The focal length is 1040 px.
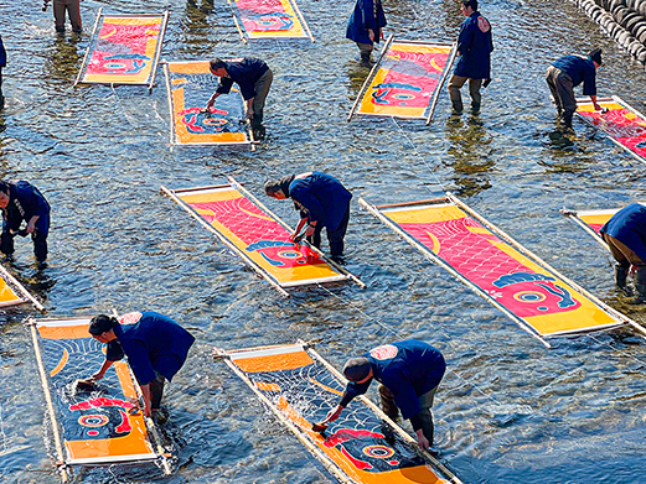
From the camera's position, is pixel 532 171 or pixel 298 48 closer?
pixel 532 171

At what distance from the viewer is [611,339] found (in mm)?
14039

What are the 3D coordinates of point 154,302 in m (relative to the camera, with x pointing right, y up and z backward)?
(-2.39, -0.86, -14.77)

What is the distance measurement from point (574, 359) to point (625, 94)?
416 inches

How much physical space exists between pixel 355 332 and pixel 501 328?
2.01 metres

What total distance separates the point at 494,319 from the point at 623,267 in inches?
84.1

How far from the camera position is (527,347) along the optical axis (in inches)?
549

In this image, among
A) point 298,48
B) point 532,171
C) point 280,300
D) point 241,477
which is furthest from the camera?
point 298,48

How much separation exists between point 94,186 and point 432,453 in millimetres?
8634

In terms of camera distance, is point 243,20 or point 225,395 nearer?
point 225,395

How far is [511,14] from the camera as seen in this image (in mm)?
27106

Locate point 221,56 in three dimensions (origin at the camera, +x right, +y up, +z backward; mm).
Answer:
(-2297, 4202, -23429)

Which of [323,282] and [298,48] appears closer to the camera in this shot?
[323,282]

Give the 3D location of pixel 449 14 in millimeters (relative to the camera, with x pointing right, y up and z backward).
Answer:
(3251, 5866, -26773)

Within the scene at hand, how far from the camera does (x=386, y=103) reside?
21.0 meters

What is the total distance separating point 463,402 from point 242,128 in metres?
8.81

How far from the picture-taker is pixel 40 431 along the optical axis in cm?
1206

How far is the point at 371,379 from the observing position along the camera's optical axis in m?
11.4

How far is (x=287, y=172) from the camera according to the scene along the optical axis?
18.6 m

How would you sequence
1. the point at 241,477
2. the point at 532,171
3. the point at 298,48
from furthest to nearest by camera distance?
the point at 298,48 → the point at 532,171 → the point at 241,477

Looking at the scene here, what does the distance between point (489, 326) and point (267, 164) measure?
6.11 metres

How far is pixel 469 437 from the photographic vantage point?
12315mm

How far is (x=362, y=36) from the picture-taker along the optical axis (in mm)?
22885
